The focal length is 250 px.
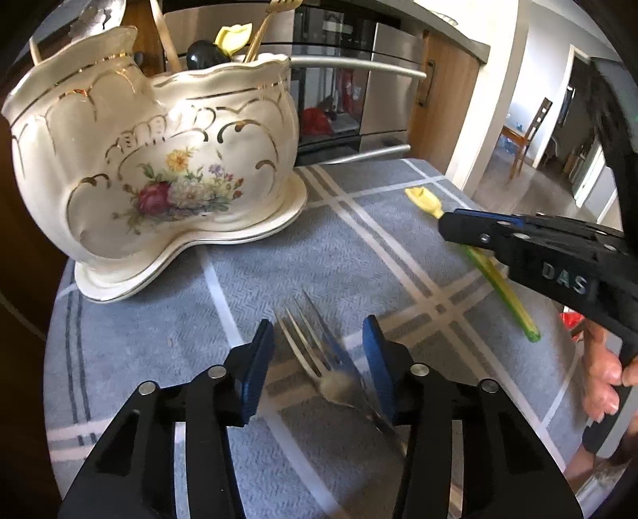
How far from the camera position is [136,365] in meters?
0.103

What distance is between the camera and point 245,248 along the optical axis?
16.3 cm

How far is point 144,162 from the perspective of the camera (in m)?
0.082

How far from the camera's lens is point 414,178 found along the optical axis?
24.4 centimetres

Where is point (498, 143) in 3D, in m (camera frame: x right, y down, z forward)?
(2.291, -1.539, 2.242)

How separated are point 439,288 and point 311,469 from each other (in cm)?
13.5

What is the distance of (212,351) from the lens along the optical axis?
4.60 inches

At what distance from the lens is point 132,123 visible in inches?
2.71

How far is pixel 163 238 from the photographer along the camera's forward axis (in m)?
0.123

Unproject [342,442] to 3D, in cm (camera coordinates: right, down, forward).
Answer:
(1.1, 8.4, 9.3)

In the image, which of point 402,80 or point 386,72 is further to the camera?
point 402,80

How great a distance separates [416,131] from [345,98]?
1.081ft

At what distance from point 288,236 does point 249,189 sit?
0.060m

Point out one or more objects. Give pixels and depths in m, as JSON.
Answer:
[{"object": "fork", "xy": [315, 351], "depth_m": 0.123}]

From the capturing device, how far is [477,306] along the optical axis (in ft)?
0.483

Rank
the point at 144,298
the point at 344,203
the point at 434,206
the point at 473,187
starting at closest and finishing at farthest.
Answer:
the point at 144,298 → the point at 434,206 → the point at 344,203 → the point at 473,187

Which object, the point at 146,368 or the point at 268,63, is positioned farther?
the point at 146,368

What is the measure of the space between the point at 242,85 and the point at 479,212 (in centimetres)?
15.1
